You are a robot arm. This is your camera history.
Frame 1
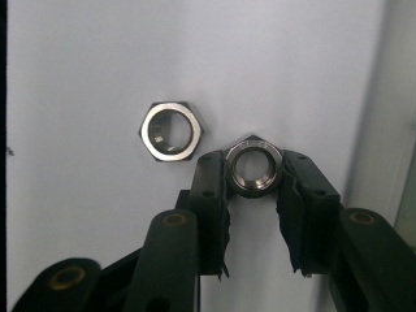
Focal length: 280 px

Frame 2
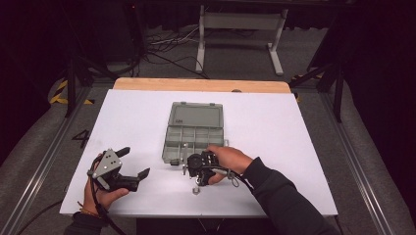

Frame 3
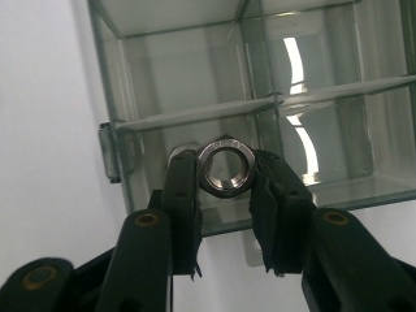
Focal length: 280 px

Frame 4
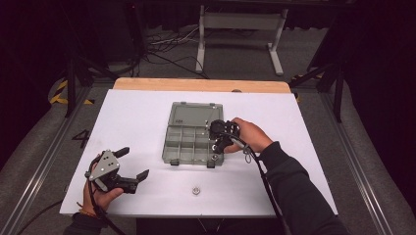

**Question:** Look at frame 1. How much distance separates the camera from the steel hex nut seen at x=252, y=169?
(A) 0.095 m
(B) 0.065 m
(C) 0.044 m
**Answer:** A

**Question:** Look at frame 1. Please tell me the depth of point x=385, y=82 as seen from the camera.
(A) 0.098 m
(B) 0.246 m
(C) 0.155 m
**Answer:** A

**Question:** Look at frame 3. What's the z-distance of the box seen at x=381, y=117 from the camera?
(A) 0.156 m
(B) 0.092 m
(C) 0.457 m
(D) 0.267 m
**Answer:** A

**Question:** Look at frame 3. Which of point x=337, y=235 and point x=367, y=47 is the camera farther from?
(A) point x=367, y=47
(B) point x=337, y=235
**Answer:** A

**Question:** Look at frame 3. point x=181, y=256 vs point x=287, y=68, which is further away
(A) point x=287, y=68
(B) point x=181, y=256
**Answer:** A

